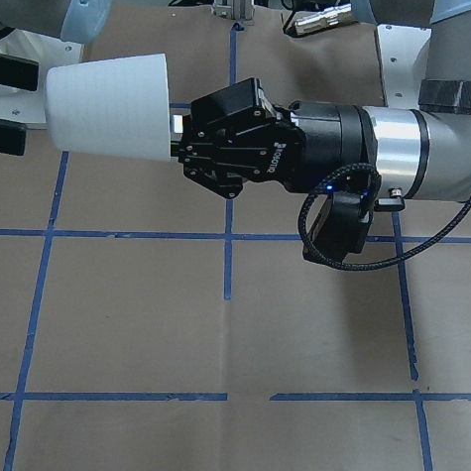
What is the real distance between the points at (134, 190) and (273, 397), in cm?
37.2
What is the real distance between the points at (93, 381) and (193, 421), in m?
0.14
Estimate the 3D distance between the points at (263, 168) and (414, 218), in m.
0.48
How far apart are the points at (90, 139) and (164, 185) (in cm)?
52.0
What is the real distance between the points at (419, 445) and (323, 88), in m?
0.59
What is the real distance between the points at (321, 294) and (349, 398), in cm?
15.0
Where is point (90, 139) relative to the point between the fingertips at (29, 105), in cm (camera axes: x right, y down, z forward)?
4.4, 2.4, 0.0
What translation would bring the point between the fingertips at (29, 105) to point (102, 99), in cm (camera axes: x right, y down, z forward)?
5.6, 0.0, -1.5
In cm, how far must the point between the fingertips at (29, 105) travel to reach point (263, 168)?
18.4
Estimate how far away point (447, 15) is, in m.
0.56
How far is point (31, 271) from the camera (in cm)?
92.9
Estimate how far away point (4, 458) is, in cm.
79.9
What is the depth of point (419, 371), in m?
0.88
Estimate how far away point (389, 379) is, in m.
0.87
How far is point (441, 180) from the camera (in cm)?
57.5
